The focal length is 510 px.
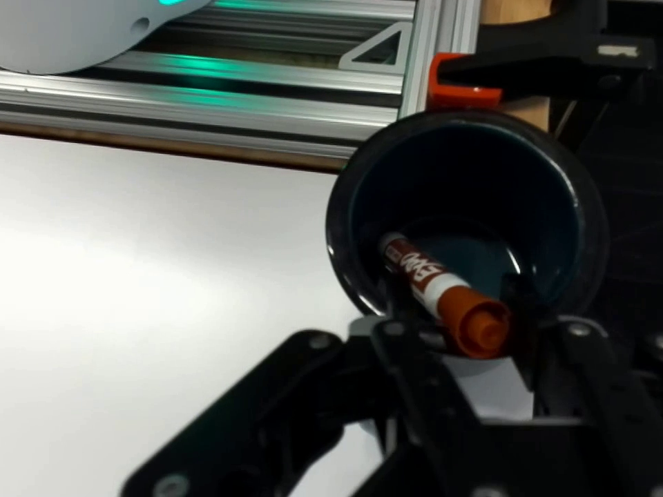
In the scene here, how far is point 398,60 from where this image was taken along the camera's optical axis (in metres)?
0.28

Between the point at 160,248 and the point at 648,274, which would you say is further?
the point at 648,274

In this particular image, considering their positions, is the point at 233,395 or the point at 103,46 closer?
the point at 233,395

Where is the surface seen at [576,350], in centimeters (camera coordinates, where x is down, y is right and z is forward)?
(2.3, 5.6, 11.3)

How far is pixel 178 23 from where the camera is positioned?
33.6 cm

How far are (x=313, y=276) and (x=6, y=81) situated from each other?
217mm

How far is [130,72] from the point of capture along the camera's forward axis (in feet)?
1.01

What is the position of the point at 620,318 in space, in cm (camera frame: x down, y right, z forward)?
(14.0, 57.4, 97.4)

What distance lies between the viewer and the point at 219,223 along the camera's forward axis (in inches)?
11.93

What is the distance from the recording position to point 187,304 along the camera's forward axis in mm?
287

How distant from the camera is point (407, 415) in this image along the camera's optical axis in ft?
0.29

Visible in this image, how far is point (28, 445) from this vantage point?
0.27 metres

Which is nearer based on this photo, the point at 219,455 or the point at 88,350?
the point at 219,455

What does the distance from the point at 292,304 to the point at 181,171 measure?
0.11 metres

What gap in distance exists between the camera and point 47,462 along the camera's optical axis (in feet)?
0.87

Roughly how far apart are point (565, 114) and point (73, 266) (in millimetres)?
294

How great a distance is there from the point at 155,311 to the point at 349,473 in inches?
5.37
